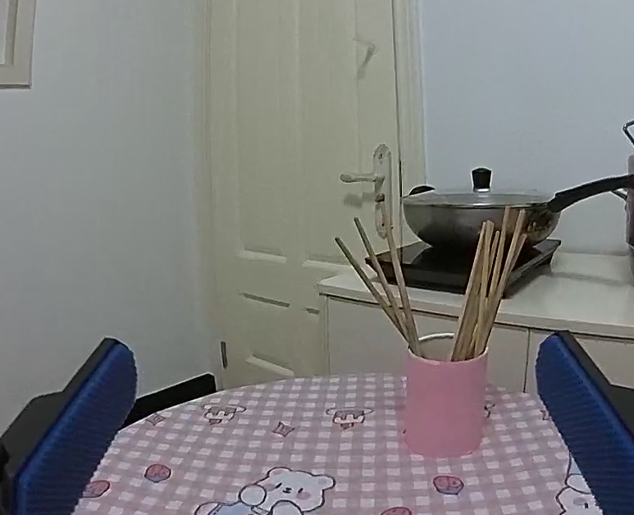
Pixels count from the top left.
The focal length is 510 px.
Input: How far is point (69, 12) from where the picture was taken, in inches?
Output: I'd say 57.2in.
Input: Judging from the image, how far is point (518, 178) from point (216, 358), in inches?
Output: Looks like 55.8in.
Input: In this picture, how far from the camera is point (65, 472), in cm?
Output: 8.1cm from the camera.
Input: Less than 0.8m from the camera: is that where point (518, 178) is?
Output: no
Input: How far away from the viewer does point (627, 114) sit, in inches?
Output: Looks like 36.2in.
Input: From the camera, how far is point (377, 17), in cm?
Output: I'd estimate 128.9cm.
